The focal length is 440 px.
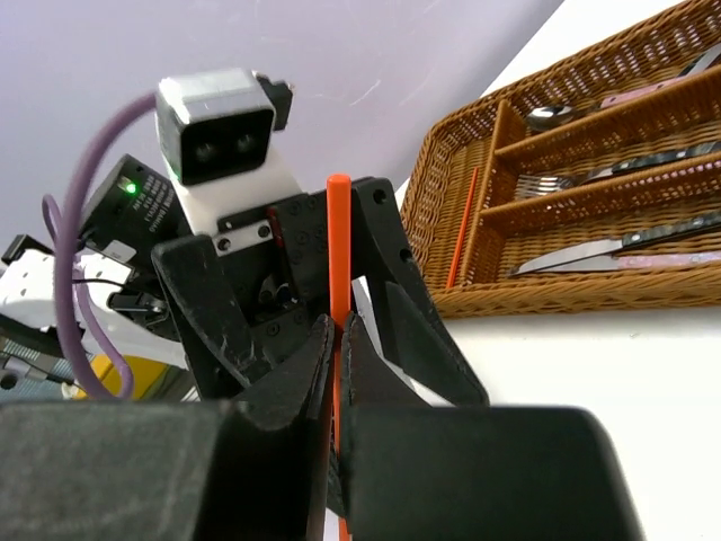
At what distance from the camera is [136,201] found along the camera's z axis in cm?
23.4

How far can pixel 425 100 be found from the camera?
28.14 inches

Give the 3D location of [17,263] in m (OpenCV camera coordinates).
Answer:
(-0.329, -0.013, 0.418)

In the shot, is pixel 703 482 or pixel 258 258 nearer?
pixel 258 258

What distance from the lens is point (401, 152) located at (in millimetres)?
751

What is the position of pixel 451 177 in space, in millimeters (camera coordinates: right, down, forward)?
(129, -142, 628)

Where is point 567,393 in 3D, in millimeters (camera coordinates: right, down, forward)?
(180, 101, 381)

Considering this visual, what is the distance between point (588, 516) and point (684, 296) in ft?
1.25

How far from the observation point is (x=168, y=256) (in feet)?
0.56

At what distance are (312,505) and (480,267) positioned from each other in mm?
427

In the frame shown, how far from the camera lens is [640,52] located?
1.477 feet

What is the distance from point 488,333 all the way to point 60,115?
0.61 m

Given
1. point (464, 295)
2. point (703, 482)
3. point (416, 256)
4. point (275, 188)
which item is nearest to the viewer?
point (275, 188)

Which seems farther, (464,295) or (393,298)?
(464,295)

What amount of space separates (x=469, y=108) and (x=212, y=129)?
19.34 inches

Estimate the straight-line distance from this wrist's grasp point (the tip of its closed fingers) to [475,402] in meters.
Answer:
0.08

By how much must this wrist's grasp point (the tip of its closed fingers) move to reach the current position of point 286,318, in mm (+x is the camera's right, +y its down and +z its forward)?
(-29, 3, 64)

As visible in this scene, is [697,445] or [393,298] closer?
[393,298]

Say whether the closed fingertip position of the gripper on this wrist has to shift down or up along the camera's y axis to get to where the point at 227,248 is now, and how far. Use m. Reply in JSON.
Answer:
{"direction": "up", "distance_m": 0.030}

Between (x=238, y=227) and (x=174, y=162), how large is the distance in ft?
0.13

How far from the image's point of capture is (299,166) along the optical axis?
0.72 metres

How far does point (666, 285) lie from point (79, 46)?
0.69 metres

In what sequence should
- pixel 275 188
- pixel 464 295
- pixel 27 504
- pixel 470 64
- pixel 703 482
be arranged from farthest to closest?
pixel 470 64 > pixel 464 295 > pixel 703 482 > pixel 275 188 > pixel 27 504

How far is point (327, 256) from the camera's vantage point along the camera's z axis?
0.22 meters

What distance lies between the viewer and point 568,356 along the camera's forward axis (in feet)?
1.30

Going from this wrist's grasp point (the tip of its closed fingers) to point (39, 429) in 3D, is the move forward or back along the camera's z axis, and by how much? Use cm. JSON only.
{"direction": "back", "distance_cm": 11.6}

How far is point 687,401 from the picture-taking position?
1.040ft
